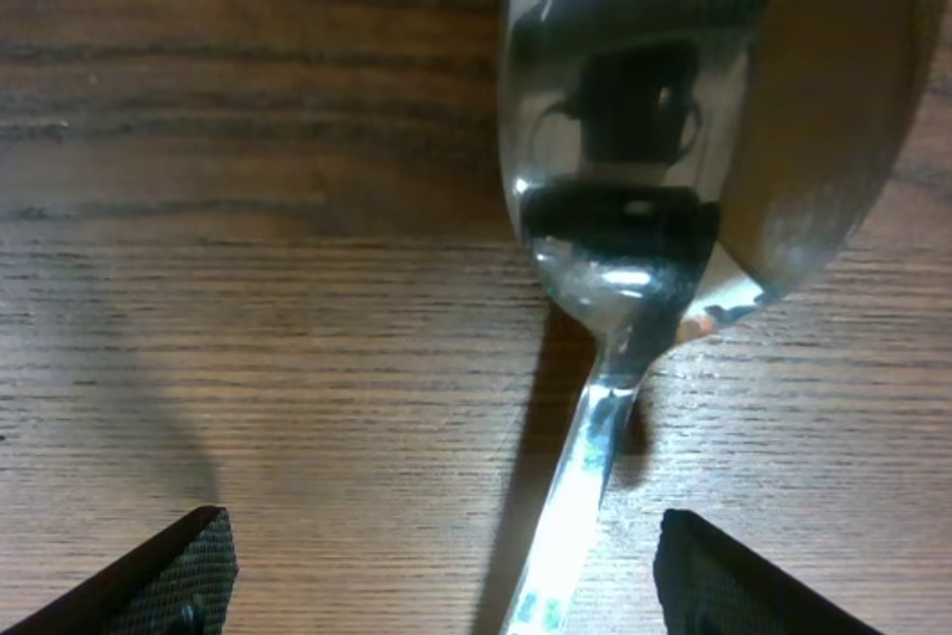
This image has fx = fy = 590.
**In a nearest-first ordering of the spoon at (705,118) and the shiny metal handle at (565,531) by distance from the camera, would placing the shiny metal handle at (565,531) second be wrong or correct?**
correct

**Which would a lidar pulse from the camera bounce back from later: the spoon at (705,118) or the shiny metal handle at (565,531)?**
the shiny metal handle

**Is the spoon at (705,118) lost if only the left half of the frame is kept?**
yes

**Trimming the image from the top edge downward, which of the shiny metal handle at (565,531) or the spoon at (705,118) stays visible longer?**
the shiny metal handle

